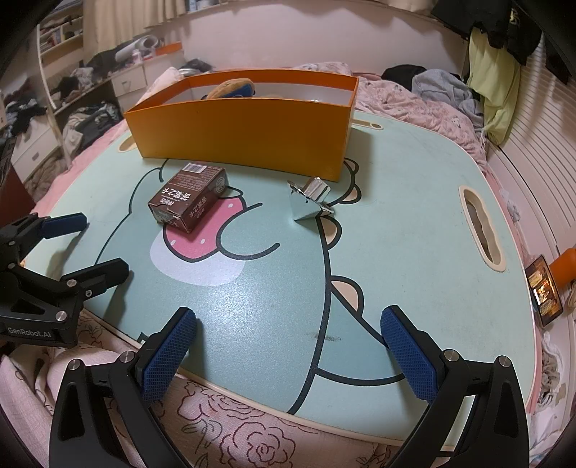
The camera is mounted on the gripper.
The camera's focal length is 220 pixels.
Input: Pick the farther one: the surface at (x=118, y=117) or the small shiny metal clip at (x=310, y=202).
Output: surface at (x=118, y=117)
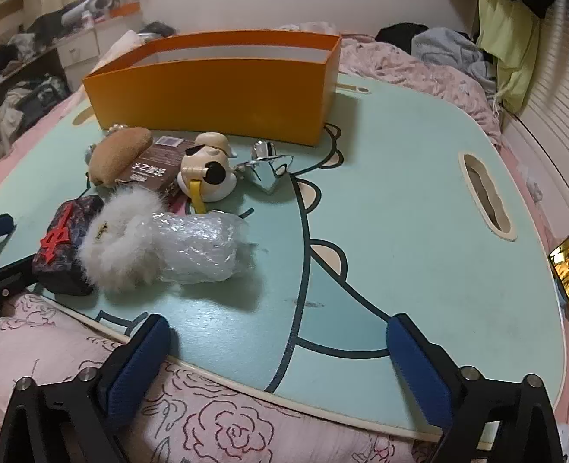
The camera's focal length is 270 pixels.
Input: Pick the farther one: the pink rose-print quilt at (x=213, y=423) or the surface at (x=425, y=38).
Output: surface at (x=425, y=38)
